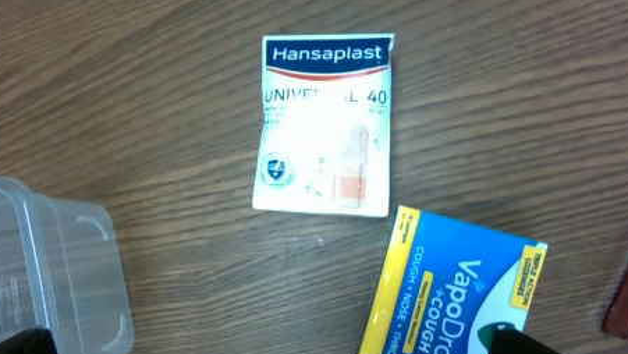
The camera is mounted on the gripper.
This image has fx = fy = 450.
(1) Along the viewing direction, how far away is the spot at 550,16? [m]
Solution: 0.295
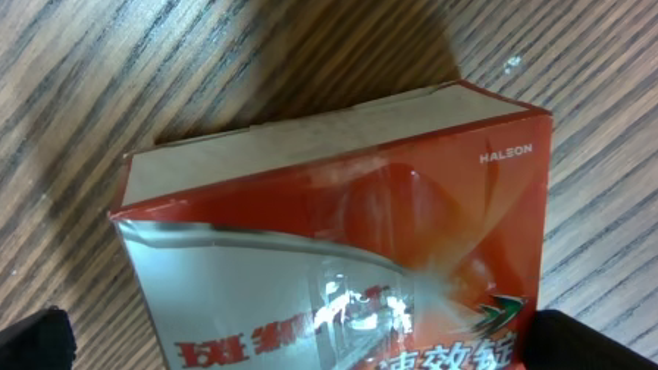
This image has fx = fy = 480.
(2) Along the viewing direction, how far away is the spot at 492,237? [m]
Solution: 0.084
